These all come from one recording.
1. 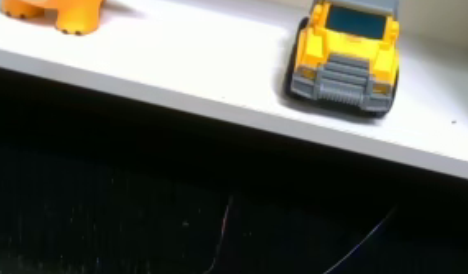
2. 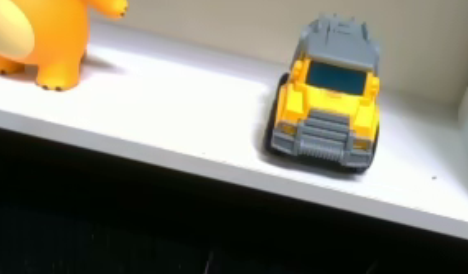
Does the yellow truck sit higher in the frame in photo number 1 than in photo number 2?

yes

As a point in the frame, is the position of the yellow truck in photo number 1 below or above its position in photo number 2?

above

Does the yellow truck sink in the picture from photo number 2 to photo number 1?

no

